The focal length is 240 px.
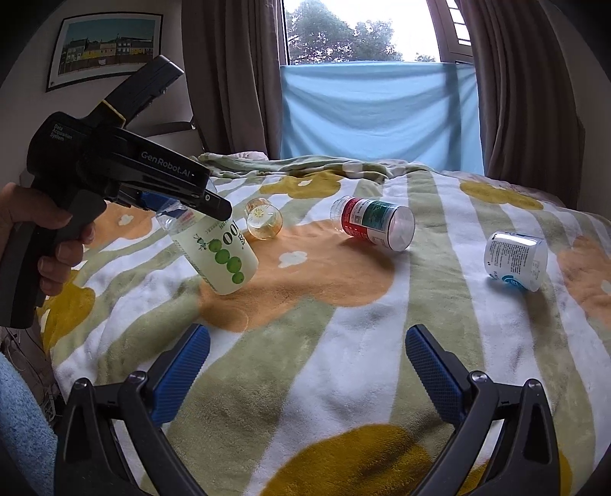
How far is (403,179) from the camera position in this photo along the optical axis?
58.7cm

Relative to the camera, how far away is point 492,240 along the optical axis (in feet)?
0.71

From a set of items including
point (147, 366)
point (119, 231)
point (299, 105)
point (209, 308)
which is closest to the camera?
point (147, 366)

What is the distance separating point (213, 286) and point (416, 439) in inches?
8.37

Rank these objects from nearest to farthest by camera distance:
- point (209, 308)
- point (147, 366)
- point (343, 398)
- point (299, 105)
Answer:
1. point (343, 398)
2. point (147, 366)
3. point (209, 308)
4. point (299, 105)

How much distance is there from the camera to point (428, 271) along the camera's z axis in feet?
0.84

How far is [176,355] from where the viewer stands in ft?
0.27

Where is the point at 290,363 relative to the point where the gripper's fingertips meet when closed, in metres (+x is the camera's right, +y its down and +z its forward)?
(-0.014, 0.042, 0.037)

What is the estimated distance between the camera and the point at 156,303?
249 mm

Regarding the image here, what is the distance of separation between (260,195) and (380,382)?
57.1 cm

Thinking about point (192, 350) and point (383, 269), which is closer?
point (192, 350)

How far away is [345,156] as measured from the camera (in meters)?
1.14

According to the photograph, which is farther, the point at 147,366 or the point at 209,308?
the point at 209,308

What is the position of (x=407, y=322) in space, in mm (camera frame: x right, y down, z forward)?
(90, 55, 190)

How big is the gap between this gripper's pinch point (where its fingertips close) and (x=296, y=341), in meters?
0.07

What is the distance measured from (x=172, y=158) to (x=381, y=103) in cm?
118.6

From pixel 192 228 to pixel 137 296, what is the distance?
0.17 metres

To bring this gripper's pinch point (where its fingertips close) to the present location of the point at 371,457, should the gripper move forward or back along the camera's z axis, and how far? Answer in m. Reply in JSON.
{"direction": "back", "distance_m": 0.034}

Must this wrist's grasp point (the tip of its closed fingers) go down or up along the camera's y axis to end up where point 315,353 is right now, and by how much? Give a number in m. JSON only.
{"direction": "down", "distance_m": 0.036}

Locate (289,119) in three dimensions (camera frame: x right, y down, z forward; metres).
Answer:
(-0.094, -0.792, 1.145)

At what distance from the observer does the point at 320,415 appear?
12.5 centimetres

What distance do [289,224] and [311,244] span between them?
0.10 meters

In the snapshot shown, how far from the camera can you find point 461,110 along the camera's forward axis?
0.78 meters

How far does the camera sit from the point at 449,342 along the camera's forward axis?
160mm

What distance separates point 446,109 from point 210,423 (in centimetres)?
133.2

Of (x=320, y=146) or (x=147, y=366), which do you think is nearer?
(x=147, y=366)

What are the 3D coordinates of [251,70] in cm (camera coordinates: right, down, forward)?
(-27.1, -94.2, 85.4)
